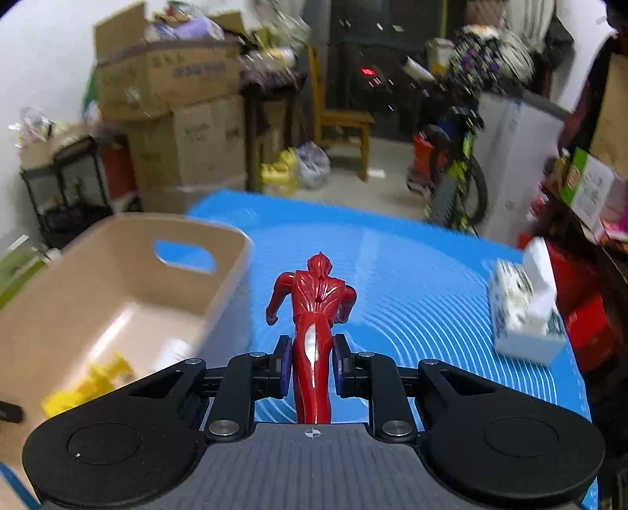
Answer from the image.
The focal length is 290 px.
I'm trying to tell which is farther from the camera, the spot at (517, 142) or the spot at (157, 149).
spot at (517, 142)
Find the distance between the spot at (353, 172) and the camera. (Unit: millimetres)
1982
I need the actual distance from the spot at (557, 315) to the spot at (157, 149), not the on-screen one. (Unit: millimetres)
1031
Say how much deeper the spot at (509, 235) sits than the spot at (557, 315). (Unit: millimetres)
945
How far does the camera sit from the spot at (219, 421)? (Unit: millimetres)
59
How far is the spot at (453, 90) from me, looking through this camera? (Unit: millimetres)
953
